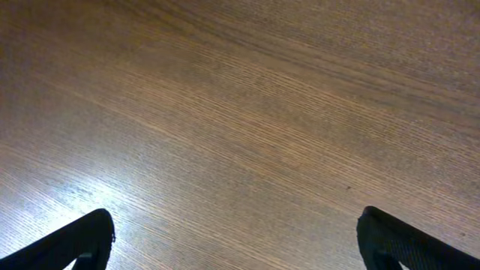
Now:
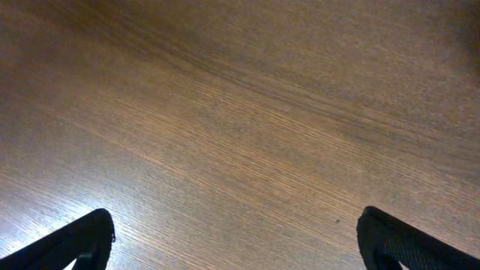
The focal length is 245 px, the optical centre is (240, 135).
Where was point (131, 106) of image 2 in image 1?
[130, 72]
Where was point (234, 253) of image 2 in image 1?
[241, 221]
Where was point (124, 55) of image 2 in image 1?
[121, 18]
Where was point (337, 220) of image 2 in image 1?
[349, 187]
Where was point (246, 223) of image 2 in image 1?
[253, 190]
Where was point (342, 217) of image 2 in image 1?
[353, 184]
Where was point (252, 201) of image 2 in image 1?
[259, 168]
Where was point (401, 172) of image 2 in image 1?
[418, 137]
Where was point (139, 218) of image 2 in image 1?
[144, 187]
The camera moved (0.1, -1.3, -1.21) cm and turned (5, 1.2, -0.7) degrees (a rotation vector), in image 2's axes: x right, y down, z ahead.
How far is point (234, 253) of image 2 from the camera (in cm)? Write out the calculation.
Match in image 1: (241, 221)
Lens distortion: small
Without the rotation = (241, 221) rotated by (-5, -1.2, 0.7) degrees = (235, 246)
Parallax in y = 246 - 253 = -7 px, too small to triangulate
Depth by eye ≈ 23.0 cm
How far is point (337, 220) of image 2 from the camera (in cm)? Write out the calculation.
Match in image 1: (349, 187)
Lens distortion: small
Without the rotation = (349, 187) rotated by (-5, -1.2, 0.7) degrees = (345, 211)
Parallax in y = 211 - 220 = -9 px, too small to triangulate
Depth by eye ≈ 22.5 cm
